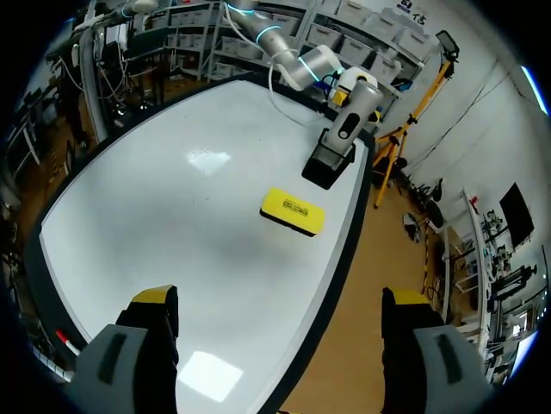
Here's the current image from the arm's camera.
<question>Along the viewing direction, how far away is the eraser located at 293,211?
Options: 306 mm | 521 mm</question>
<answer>306 mm</answer>
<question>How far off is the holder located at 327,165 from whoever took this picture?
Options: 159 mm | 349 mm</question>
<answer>349 mm</answer>
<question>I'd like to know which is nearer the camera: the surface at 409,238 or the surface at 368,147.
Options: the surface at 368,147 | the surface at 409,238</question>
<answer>the surface at 368,147</answer>
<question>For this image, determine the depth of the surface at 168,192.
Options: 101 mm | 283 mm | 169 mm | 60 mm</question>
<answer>283 mm</answer>
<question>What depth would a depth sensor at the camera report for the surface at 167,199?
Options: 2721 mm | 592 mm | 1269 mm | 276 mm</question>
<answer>276 mm</answer>
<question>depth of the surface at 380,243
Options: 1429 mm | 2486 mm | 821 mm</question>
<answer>1429 mm</answer>
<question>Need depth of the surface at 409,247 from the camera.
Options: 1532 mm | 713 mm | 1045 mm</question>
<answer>1532 mm</answer>
